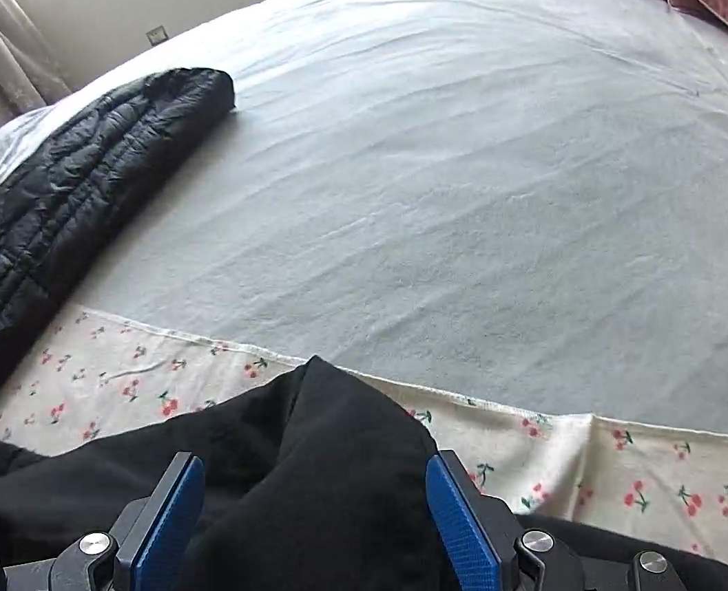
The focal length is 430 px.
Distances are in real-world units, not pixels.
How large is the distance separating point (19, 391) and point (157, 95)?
1.015ft

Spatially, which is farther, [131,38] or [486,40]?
[131,38]

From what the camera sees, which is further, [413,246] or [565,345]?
[413,246]

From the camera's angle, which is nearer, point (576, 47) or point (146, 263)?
point (146, 263)

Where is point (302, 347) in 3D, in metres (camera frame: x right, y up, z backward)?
(-0.034, -0.029, -0.234)

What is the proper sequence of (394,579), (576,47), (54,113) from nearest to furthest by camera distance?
(394,579), (576,47), (54,113)

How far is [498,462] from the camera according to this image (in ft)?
0.595

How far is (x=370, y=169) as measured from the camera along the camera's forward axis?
31.4 centimetres

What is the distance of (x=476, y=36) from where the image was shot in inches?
17.70

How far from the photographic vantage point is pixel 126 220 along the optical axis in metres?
0.324

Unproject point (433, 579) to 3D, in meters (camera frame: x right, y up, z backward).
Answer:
(0.027, -0.096, -0.120)

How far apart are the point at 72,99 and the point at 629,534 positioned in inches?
38.21

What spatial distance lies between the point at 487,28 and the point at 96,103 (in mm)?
486

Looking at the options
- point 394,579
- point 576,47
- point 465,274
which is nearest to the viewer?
point 394,579

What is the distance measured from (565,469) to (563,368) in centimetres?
5.3

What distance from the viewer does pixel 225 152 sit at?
1.194 ft

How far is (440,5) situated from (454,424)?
2.043 feet

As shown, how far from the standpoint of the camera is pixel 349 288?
0.253 meters

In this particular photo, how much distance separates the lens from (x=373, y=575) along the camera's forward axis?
11.9 centimetres

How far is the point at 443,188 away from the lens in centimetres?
29.0

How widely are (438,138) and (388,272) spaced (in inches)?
5.58

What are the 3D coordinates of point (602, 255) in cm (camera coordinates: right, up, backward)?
(15.2, 2.9, -23.9)

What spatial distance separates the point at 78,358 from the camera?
25.7 centimetres
